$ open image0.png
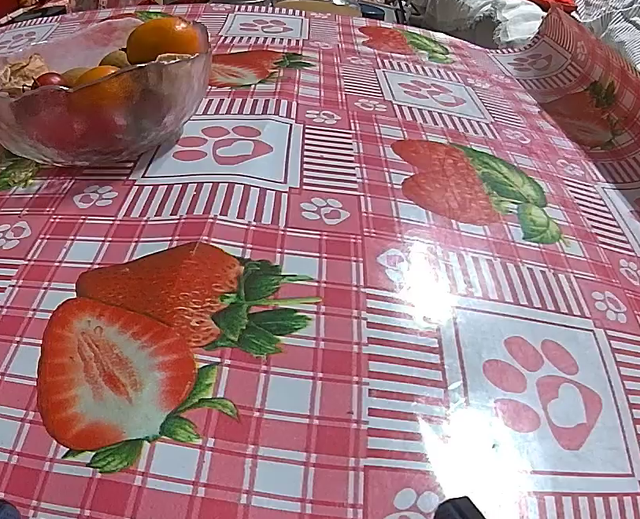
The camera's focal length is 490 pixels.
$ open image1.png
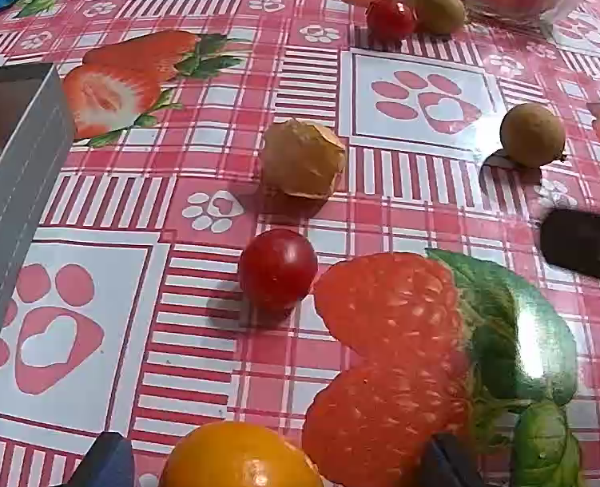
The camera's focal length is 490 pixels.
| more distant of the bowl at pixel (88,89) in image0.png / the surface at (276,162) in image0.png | the surface at (276,162) in image0.png |
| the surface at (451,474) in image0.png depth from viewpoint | 11.9 cm |
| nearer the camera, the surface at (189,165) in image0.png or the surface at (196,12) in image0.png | the surface at (189,165) in image0.png |
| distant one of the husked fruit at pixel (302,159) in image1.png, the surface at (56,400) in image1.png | the husked fruit at pixel (302,159) in image1.png |
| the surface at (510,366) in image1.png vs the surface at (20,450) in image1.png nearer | the surface at (20,450) in image1.png |
